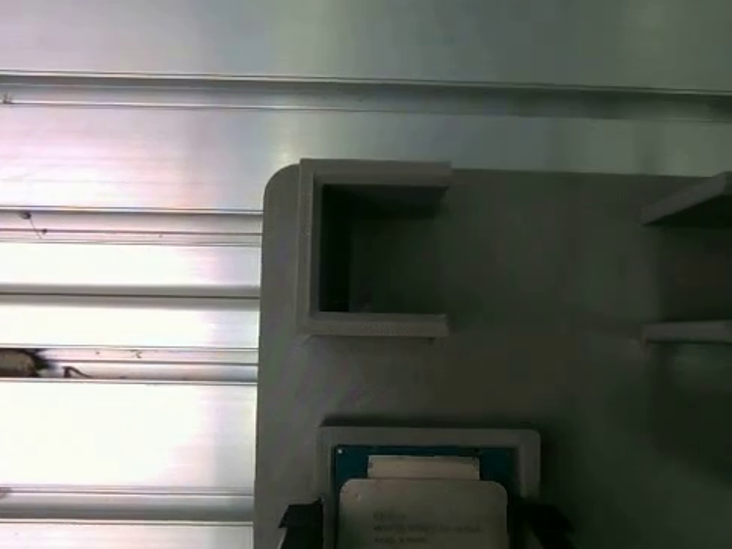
which one closer to camera, point 342,188 or point 292,437?
point 342,188
Say the depth of the slatted aluminium table at 99,153. Give it in centimetres. Number only.
17.8
Please give distance of the slatted aluminium table at 99,153 from point 693,377. Give it in centimetres. Number only.
18.3
